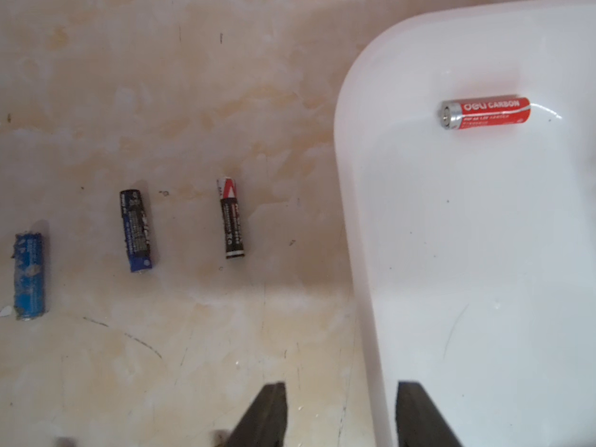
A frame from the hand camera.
If I'm looking through this camera, how far away is pixel <541, 399> (metres)?
around 0.161 m
Quick one: depth of pixel <236, 229> (metres)?
around 0.183 m
what is distance of pixel <89, 101> to the camera
Use metres.
around 0.209 m
Does pixel <67, 197> lie beyond 0.4 m of the camera? Reply YES or NO.
NO
Depth estimate for pixel <286, 156>, please. Use metres.
around 0.193 m
What's the distance from my viewpoint to pixel <37, 277> (metres)?
around 0.191 m
What's the depth of pixel <206, 435> in this frame (metres)?
around 0.178 m
